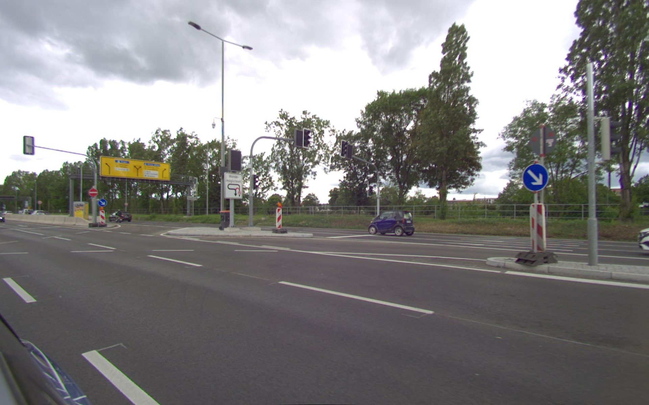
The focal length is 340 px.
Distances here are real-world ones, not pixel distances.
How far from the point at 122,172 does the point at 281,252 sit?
43.0m

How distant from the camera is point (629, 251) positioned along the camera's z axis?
1179 centimetres

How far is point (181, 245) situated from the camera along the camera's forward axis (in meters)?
13.3

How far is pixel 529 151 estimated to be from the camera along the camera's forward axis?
2996 cm

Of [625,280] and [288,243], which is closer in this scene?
[625,280]

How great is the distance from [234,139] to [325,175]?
63.9ft

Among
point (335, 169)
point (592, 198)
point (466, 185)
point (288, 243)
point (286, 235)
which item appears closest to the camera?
point (592, 198)

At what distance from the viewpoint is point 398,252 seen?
10188mm

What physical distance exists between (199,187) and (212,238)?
163ft

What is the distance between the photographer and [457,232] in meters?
24.3

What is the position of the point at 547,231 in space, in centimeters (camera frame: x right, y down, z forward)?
(1429, 183, 2111)

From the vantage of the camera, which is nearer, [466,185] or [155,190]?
[466,185]

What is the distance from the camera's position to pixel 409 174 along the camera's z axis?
36984 mm

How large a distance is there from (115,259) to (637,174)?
1070 inches

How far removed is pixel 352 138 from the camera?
1486 inches

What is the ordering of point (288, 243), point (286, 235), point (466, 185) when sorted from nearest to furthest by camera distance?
1. point (288, 243)
2. point (286, 235)
3. point (466, 185)

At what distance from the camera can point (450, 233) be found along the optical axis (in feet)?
80.3

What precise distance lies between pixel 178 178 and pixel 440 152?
45.5 metres

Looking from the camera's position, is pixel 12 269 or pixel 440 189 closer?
pixel 12 269

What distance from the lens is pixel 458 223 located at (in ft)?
83.1

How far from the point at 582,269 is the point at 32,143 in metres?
31.9

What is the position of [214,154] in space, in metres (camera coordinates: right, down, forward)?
(-18.17, -7.89, 58.37)

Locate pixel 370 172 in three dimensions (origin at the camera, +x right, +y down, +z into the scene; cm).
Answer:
(635, -348, 4177)
